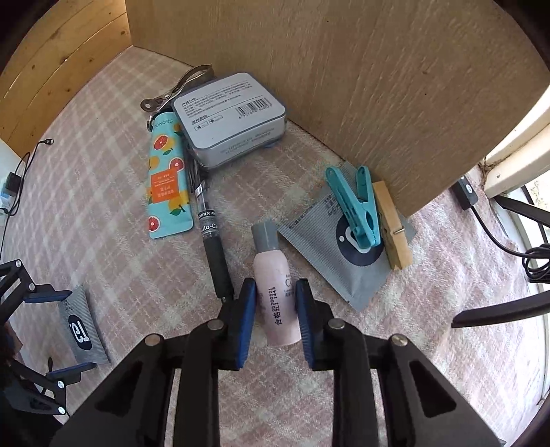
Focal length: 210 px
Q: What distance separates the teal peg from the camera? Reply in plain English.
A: It's roughly 119 mm from the lens.
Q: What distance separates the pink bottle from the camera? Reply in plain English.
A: It's roughly 111 mm from the lens.
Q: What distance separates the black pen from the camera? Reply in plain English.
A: It's roughly 125 mm from the lens.
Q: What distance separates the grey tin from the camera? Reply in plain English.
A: It's roughly 118 mm from the lens.
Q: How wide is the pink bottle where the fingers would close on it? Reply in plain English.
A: I'd estimate 19 mm.
